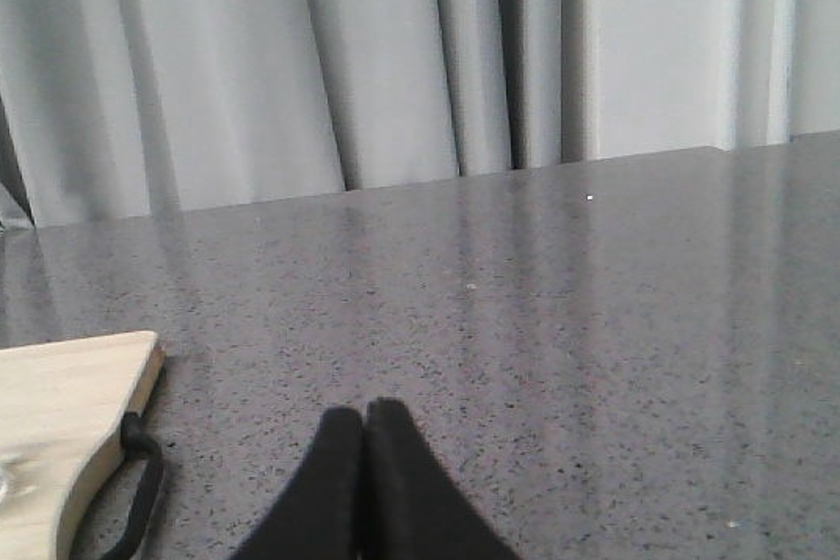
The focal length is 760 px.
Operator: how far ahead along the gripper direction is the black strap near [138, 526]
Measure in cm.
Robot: Approximately 11.9 cm.
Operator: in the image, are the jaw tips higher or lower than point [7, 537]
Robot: Higher.
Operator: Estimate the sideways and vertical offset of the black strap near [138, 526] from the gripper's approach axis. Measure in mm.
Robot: Left by 80 mm and down by 112 mm.
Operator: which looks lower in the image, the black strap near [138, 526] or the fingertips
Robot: The black strap near [138, 526].
